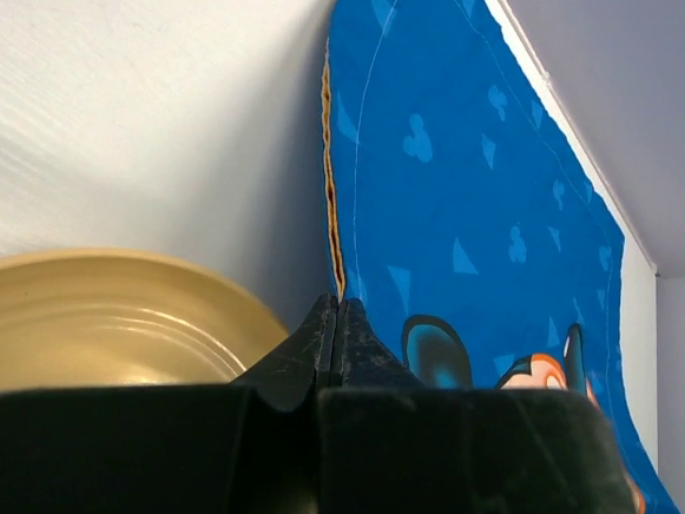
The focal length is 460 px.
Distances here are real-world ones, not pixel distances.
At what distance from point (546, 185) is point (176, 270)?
42.4cm

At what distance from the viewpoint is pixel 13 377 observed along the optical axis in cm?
14.0

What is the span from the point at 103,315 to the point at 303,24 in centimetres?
19.2

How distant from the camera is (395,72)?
308 mm

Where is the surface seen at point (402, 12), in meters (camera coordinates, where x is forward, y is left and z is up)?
(0.320, -0.042, 0.172)

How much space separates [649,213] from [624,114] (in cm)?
23.1

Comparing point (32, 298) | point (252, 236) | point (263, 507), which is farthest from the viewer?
point (252, 236)

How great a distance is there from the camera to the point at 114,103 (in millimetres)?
180

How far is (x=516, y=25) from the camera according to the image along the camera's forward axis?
499 millimetres

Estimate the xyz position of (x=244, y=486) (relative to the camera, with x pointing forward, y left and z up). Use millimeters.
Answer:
(42, 9, -21)

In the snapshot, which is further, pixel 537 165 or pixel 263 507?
pixel 537 165

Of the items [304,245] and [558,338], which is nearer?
[304,245]

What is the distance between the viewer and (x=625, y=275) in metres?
0.671

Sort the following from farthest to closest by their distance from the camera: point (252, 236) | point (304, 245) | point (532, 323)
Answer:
1. point (532, 323)
2. point (304, 245)
3. point (252, 236)

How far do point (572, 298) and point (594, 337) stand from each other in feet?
0.227

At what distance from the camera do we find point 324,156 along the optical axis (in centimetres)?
24.1

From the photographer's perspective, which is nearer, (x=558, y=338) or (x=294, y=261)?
(x=294, y=261)

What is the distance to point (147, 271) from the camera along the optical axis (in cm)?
16.4

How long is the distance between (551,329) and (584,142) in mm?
316

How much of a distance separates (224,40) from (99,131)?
8.0cm

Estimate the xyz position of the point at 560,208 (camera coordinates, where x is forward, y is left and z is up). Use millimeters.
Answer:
(503, -243, 55)

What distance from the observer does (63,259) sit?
0.147 metres

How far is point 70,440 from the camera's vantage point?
0.033 m
